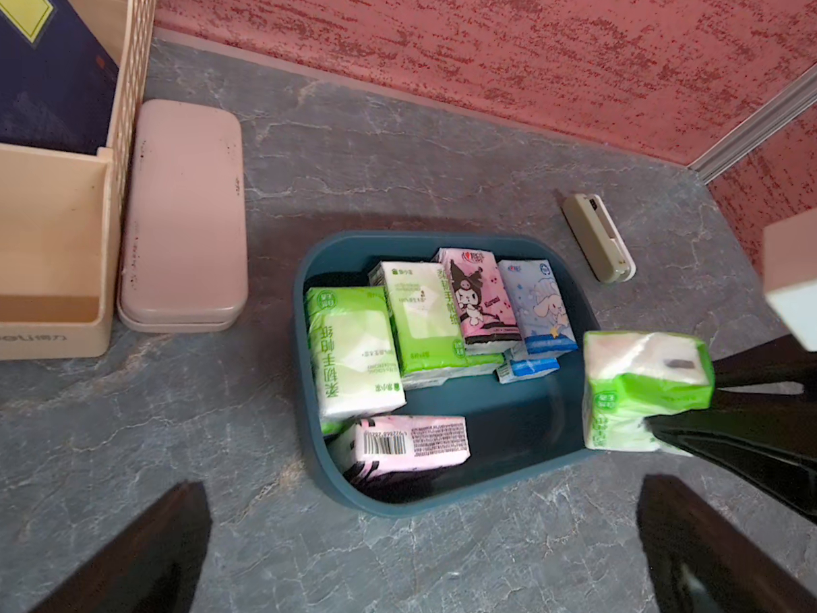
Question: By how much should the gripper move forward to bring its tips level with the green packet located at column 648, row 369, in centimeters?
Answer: The green packet located at column 648, row 369: 9.1 cm.

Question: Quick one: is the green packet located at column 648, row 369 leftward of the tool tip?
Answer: No

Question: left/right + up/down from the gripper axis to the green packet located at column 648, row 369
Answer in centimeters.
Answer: You'd move 9.7 cm right and 4.6 cm down.

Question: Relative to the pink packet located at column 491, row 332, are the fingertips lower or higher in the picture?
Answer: The fingertips are lower in the picture.

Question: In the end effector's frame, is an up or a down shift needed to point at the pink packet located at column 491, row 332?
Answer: Go down.

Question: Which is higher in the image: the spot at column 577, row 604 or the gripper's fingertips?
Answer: In the image, the gripper's fingertips appear higher than the spot at column 577, row 604.

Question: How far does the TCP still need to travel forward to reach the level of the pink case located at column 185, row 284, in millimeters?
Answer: Close to 174 mm.

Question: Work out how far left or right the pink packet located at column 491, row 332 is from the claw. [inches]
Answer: About 1.9 in right.

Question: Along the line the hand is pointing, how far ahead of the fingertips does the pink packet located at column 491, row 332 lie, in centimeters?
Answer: Roughly 20.3 cm.

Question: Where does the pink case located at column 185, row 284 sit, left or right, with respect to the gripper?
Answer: Left!

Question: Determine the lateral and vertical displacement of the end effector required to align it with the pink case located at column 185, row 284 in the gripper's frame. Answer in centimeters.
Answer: It's 14.6 cm left and 5.7 cm down in the gripper's frame.

